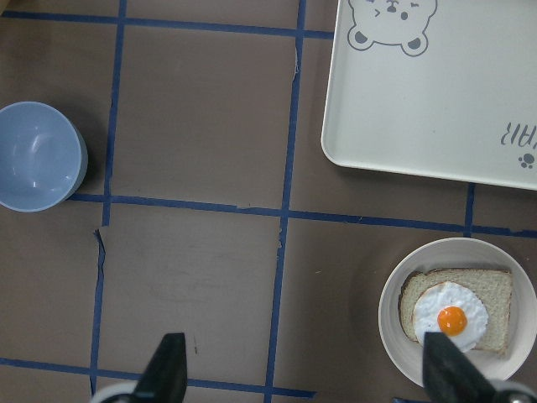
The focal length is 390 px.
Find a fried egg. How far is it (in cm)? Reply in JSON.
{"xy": [448, 308], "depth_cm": 48.2}
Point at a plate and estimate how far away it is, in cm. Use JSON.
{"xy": [451, 252], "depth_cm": 49.9}
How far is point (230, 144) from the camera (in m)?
0.518
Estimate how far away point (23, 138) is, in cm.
51.2
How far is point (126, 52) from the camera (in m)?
0.520
